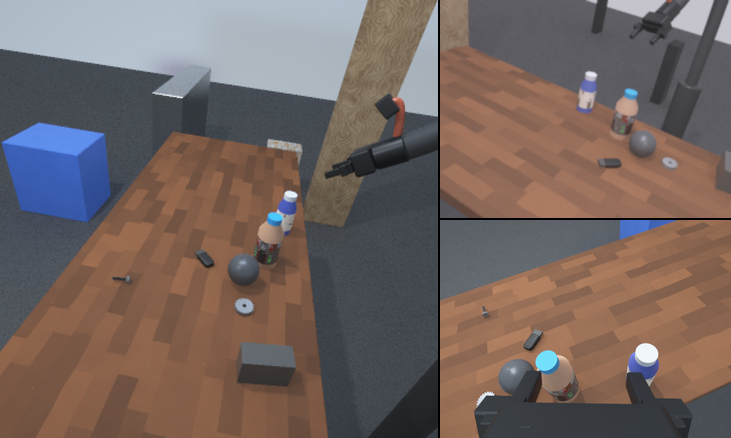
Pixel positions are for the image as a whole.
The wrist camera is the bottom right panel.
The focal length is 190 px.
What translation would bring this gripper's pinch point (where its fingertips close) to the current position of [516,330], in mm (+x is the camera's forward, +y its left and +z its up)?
(323, 166, 31)

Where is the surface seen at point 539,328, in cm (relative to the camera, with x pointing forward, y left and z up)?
(44.6, 11.0, 0.1)

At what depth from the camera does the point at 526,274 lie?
0.572 m

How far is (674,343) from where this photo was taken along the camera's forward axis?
38.1 centimetres

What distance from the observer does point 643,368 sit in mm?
265

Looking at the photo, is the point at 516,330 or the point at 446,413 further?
the point at 516,330

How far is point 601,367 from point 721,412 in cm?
83.0

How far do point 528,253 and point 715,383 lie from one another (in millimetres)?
1871

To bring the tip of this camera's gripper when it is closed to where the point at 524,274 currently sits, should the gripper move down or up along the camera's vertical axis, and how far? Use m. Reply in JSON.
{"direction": "up", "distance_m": 0.201}

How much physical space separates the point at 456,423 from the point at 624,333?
14.47 inches

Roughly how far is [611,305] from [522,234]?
6.597ft

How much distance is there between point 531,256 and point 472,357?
1.561 metres

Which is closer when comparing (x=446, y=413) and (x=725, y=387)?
(x=446, y=413)

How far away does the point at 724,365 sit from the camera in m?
0.344

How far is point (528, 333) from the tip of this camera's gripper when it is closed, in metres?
0.340

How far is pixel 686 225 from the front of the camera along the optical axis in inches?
24.25

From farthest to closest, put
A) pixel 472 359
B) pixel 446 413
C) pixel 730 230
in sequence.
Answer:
pixel 730 230, pixel 472 359, pixel 446 413

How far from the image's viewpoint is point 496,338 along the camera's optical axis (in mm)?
444

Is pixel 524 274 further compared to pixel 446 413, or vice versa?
pixel 524 274

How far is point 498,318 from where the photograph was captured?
0.482 m

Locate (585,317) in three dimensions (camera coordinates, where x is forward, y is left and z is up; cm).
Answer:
(44.8, 0.0, 2.8)

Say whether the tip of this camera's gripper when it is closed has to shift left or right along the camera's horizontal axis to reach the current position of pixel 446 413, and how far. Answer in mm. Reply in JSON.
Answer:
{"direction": "left", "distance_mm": 265}

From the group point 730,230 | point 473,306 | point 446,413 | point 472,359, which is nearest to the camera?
point 446,413

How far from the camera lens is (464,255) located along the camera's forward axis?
1.928m

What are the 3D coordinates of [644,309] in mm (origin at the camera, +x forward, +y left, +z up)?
(441, -137, 47)

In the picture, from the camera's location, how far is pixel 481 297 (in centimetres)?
53.4

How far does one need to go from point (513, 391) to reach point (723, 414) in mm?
967
